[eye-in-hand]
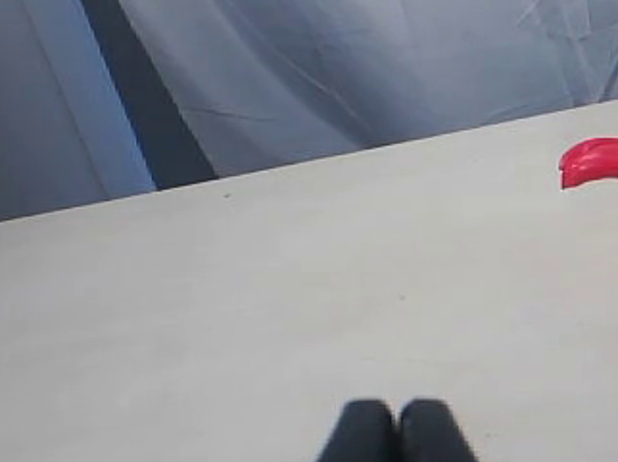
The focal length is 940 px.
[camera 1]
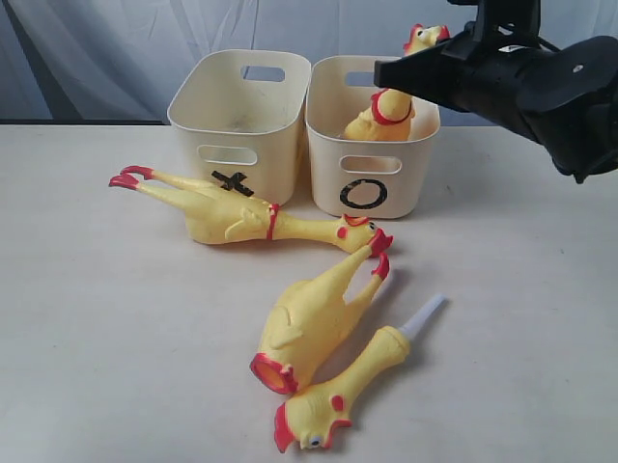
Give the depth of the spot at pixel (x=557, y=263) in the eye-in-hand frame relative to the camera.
51 centimetres
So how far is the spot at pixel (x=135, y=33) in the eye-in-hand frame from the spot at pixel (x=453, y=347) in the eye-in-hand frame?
63 centimetres
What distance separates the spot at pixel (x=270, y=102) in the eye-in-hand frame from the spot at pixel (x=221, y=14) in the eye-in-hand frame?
10 centimetres
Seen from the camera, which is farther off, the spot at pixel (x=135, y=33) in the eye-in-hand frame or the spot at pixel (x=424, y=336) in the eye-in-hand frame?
the spot at pixel (x=135, y=33) in the eye-in-hand frame
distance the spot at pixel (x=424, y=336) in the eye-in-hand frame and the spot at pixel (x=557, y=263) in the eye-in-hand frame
9 centimetres
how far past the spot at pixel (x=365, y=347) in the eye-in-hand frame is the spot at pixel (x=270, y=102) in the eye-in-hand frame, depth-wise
49 centimetres
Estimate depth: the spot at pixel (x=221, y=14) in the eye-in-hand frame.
93 centimetres
